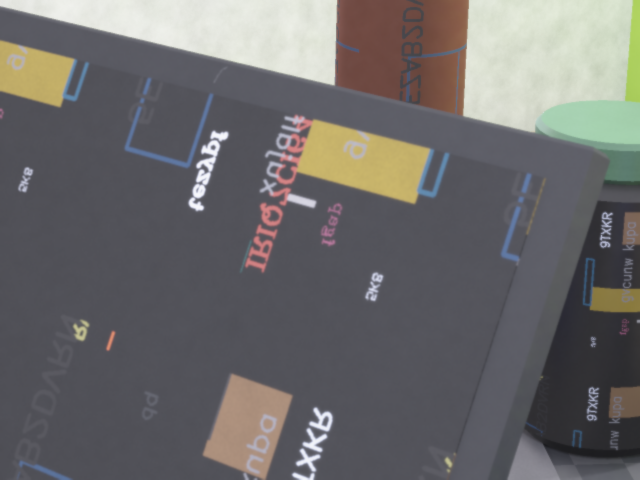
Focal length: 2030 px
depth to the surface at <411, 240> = 44.3 cm
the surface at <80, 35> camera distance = 51.1 cm
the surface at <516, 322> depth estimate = 42.5 cm
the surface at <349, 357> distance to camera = 44.5 cm
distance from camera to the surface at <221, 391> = 46.2 cm
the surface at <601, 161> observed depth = 42.7 cm
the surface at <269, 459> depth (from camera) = 45.1 cm
